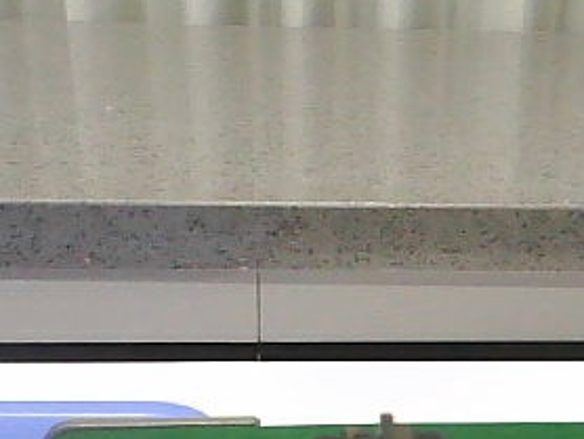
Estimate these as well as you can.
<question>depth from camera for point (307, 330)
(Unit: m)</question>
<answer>Approx. 0.595 m.</answer>
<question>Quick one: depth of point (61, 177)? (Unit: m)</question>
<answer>Approx. 0.607 m.</answer>
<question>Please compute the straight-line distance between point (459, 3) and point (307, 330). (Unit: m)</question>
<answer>Approx. 0.611 m.</answer>
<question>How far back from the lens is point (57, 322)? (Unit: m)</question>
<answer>Approx. 0.596 m.</answer>
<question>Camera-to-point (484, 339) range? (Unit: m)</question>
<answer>Approx. 0.592 m.</answer>
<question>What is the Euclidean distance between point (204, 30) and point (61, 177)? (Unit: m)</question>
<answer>Approx. 0.518 m.</answer>
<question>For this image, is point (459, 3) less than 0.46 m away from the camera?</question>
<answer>No.</answer>
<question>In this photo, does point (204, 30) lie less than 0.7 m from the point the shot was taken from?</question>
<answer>No.</answer>
